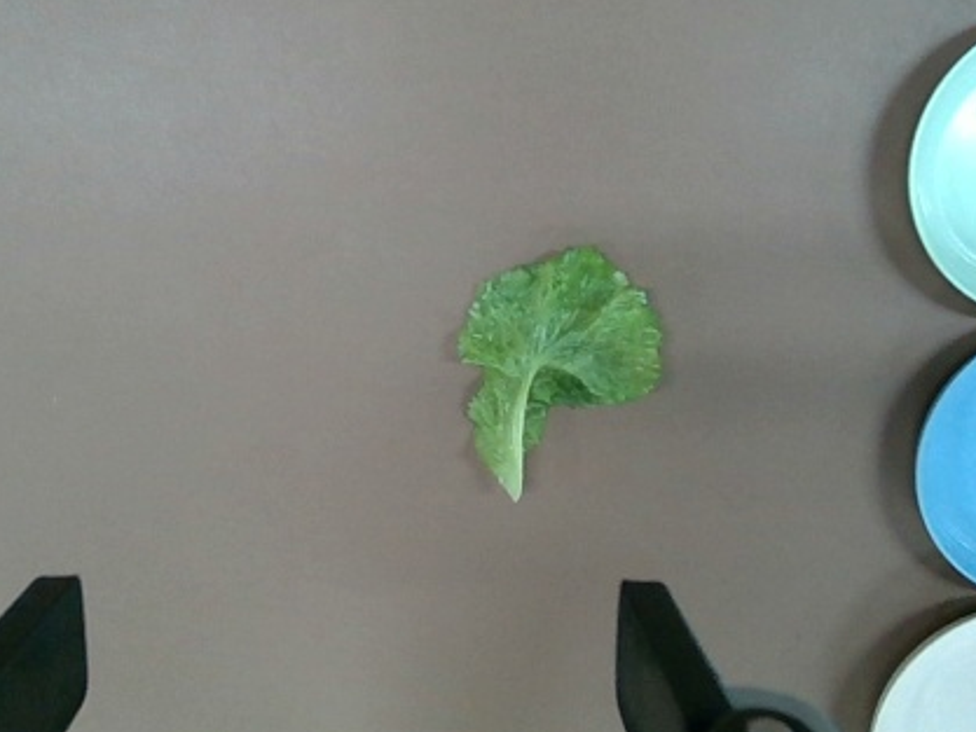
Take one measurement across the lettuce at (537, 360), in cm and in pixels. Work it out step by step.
True size ≈ 14.2 cm
Opposite edges: (469, 417), (630, 285)
Size in pixels = √((630 − 469)² + (417 − 285)²) = 208 px
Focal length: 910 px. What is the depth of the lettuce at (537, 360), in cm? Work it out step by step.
Distance = focal length × true size ÷ size in pixels = 910 × 14.2 ÷ 208 = 62.1 cm
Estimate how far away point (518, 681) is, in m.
0.663
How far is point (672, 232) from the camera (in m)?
0.610
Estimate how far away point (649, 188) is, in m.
0.606
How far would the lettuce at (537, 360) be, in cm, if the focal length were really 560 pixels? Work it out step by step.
Distance = focal length × true size ÷ size in pixels = 560 × 14.2 ÷ 208 = 38.2 cm
